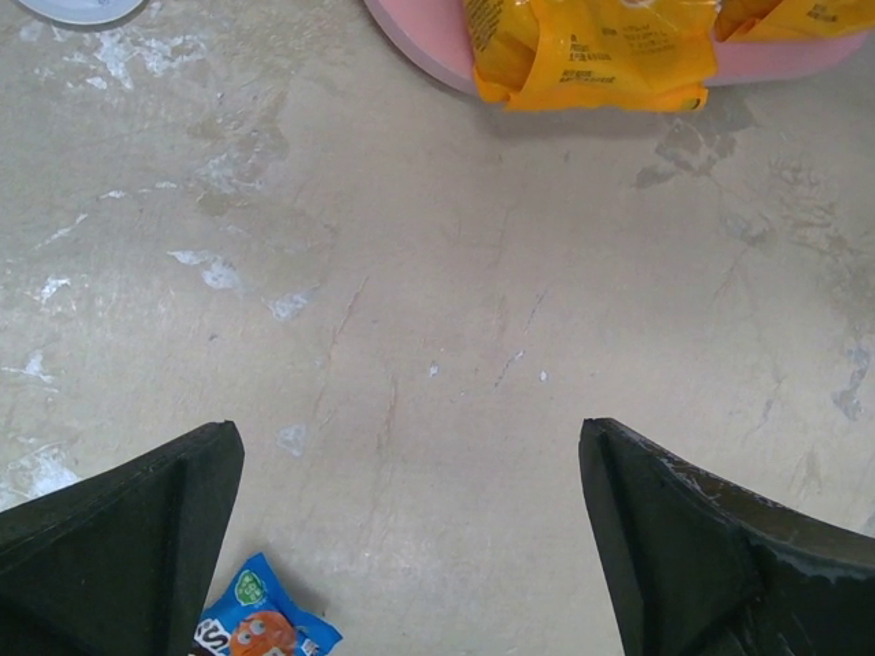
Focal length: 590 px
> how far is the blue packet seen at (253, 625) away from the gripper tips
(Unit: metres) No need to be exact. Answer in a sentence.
It measures 0.19 m.
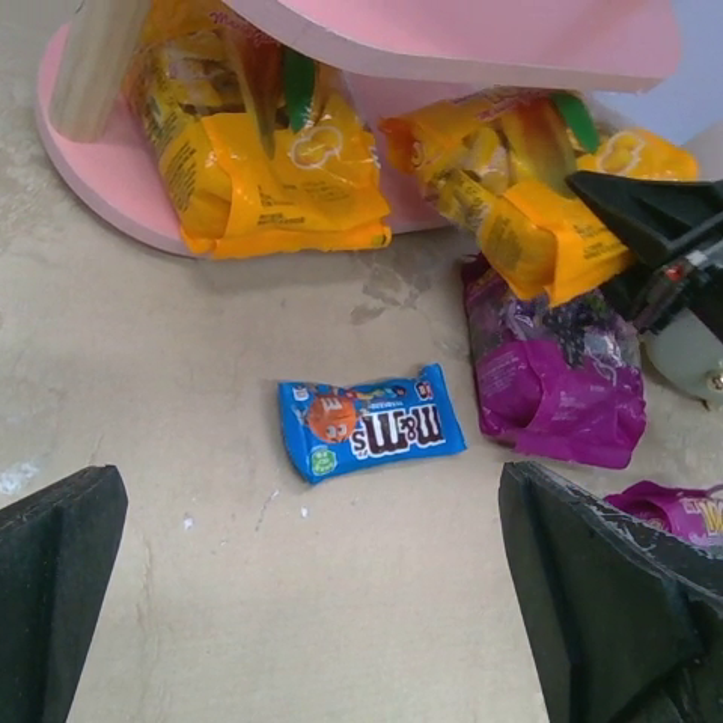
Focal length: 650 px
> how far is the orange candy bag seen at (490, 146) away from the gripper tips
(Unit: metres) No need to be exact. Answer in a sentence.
It measures 0.32 m.
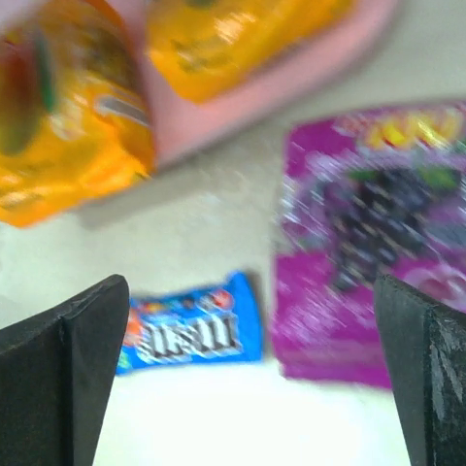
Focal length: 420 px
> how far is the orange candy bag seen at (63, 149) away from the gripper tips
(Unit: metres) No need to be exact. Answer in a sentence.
It measures 0.23 m.
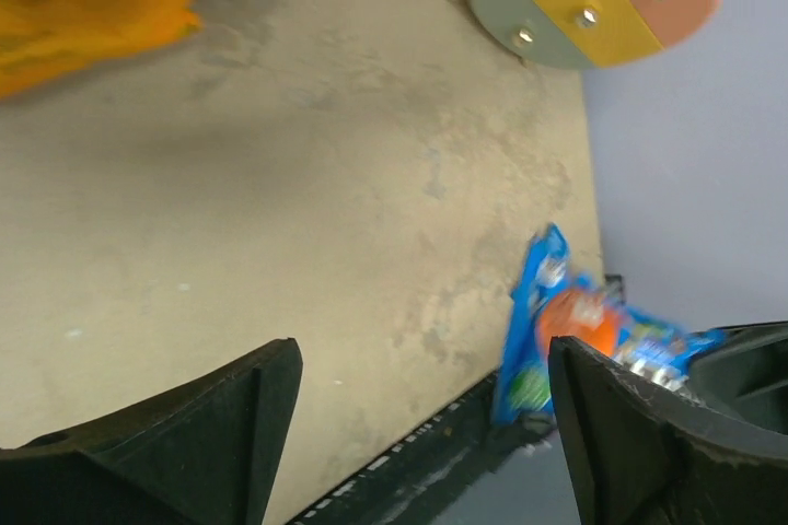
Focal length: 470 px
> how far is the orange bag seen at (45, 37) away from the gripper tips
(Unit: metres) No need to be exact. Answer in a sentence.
It measures 0.24 m.
